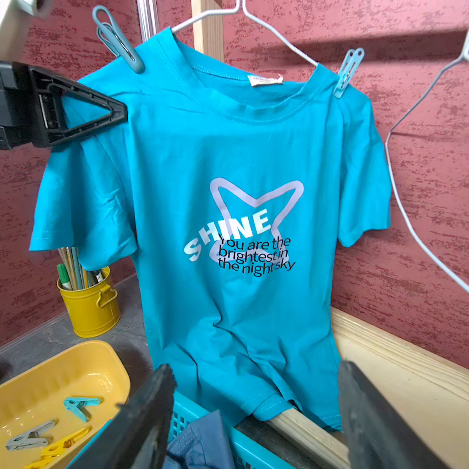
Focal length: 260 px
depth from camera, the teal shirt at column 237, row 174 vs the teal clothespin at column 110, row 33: farther
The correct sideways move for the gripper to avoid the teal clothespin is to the right.
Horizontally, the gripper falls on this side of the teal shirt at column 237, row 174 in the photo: right
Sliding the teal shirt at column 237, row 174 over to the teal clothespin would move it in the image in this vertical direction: up.
